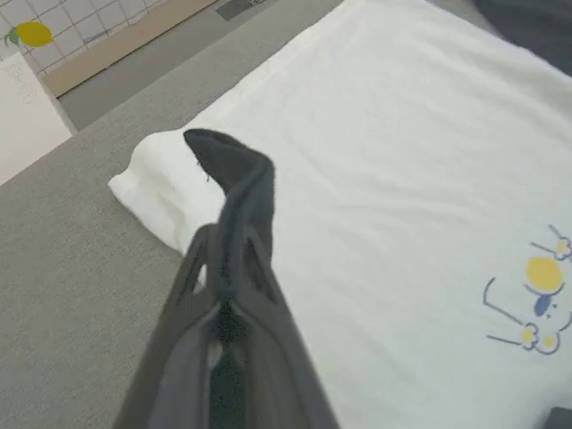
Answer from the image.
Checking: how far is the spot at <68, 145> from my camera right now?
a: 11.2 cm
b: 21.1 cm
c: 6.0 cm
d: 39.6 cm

d

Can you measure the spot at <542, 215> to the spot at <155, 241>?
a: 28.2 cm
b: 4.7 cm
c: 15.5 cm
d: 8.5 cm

a

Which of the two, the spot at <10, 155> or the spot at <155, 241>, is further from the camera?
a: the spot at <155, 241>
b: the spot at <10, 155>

b

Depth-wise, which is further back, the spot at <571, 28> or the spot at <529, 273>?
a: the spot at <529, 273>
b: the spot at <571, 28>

b

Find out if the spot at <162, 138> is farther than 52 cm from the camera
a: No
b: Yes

a

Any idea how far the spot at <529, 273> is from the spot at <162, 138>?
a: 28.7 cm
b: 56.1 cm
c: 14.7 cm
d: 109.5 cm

a

